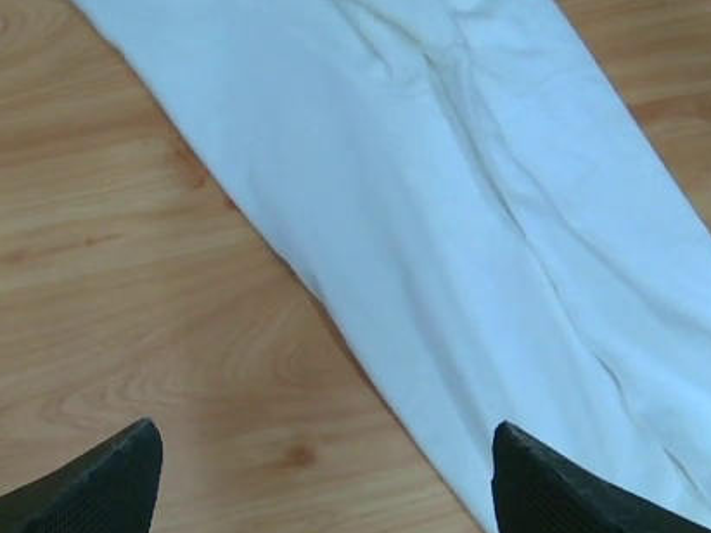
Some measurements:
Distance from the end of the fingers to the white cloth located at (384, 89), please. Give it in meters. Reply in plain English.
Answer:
The gap between the jaw tips and the white cloth located at (384, 89) is about 0.290 m.
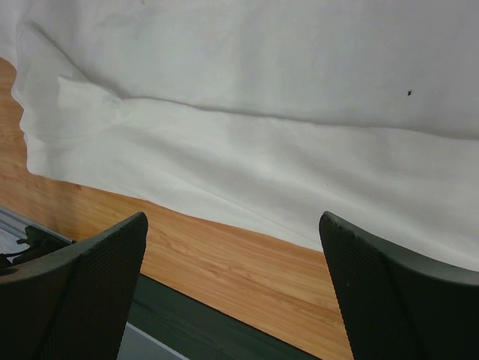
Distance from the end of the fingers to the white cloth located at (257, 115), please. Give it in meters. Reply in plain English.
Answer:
The gap between the jaw tips and the white cloth located at (257, 115) is about 0.132 m.
